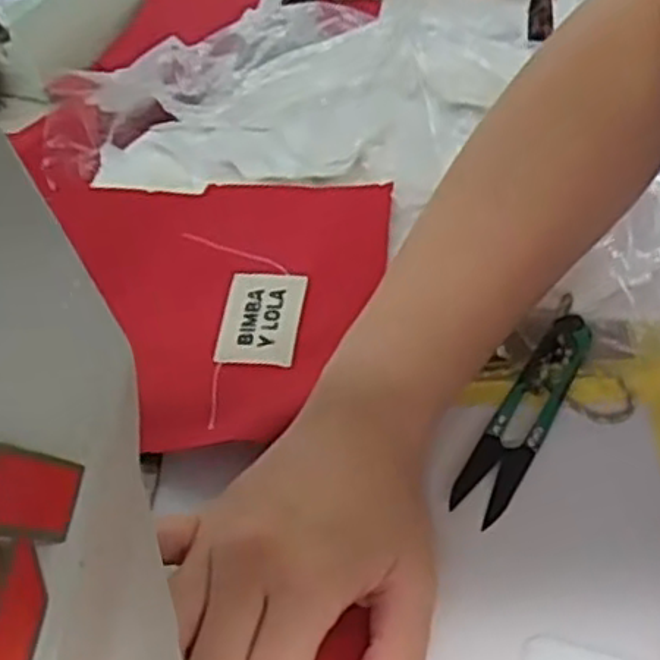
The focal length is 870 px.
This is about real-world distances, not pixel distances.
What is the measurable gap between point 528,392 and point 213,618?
0.168m

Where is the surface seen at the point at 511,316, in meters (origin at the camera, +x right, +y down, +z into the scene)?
(0.071, -0.005, 0.345)

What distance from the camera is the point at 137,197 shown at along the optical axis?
0.438 m

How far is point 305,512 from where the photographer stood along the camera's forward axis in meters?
0.275

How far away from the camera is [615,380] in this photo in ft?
1.179

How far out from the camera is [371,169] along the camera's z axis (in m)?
0.439

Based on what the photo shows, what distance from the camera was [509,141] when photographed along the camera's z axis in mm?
342

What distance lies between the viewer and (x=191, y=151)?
17.71 inches

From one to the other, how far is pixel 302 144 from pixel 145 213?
0.087 meters

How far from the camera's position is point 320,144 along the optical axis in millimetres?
462

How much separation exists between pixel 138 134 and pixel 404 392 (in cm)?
24.3

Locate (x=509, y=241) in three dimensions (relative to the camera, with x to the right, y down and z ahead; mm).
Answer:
(67, -32, 332)

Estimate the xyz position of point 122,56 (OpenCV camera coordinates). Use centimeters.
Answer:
(-14.4, -18.6, 64.8)

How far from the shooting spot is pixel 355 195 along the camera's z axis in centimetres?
42.5

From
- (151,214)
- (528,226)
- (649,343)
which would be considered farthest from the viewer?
(151,214)

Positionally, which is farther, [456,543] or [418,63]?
[418,63]

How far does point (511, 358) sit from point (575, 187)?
7.5 cm

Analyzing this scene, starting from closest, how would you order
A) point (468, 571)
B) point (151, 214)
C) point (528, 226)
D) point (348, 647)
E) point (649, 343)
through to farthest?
point (348, 647), point (468, 571), point (528, 226), point (649, 343), point (151, 214)

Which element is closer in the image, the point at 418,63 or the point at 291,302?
the point at 291,302

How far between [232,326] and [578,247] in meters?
0.151

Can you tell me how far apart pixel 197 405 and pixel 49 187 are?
0.506ft

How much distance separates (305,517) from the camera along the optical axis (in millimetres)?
274

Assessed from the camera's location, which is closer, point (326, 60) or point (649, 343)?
point (649, 343)
